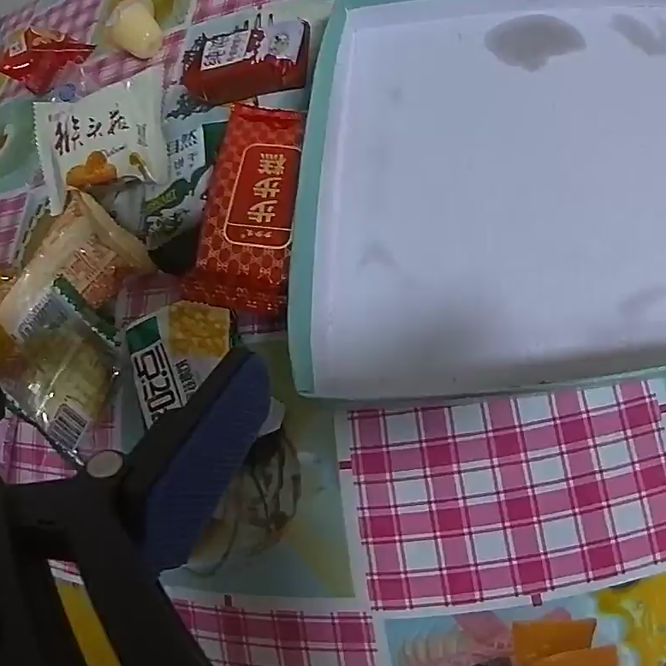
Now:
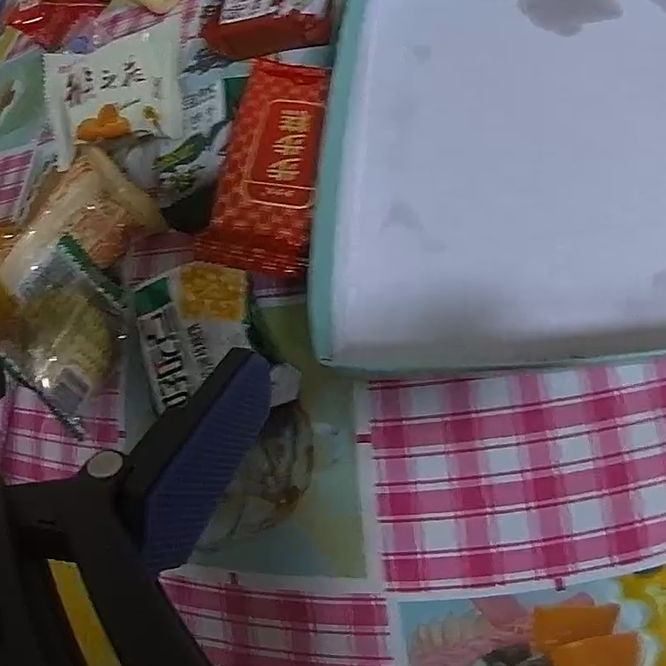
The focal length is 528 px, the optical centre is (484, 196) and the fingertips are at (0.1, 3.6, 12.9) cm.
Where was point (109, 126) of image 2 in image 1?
[97, 172]
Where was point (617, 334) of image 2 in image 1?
[588, 358]
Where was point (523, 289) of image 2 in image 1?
[496, 320]
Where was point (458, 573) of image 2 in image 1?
[440, 590]
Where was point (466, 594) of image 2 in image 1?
[449, 611]
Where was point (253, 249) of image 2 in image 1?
[236, 289]
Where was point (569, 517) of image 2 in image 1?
[544, 535]
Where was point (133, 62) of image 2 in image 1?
[118, 110]
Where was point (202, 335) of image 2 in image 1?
[190, 371]
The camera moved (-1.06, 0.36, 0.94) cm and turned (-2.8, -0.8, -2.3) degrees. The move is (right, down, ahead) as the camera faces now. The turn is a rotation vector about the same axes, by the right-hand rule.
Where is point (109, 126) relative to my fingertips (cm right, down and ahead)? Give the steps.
Match in image 1: (97, 172)
Lens distortion: too large to triangulate
Depth by eye ≈ 20.9 cm
Right of the camera ≈ -18.4 cm
Down from the camera ≈ -3.4 cm
Offset = (right, down, depth) − fingertips = (-18.4, -3.4, 20.9) − (0.1, 3.6, 12.9) = (-18.5, -7.0, 8.0) cm
Between the fingers? no
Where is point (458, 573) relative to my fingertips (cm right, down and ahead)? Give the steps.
Match in image 1: (440, 590)
Lens distortion: too large to triangulate
Depth by eye ≈ 15.2 cm
Right of the camera ≈ -0.9 cm
Down from the camera ≈ 13.3 cm
Offset = (right, down, depth) − fingertips = (-0.9, 13.3, 15.2) − (0.1, 3.6, 12.9) = (-1.0, 9.7, 2.3) cm
Between the fingers? no
